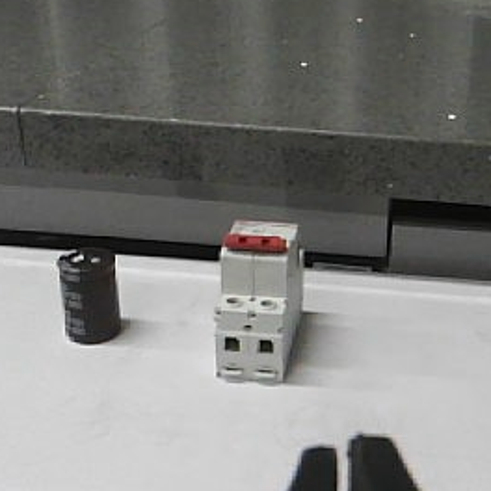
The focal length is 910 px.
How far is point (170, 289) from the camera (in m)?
0.564
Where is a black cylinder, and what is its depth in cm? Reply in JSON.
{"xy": [90, 266], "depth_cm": 48.1}
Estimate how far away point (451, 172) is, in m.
0.547
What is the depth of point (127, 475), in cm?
40.8
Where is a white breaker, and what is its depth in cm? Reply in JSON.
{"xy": [259, 313], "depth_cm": 46.1}
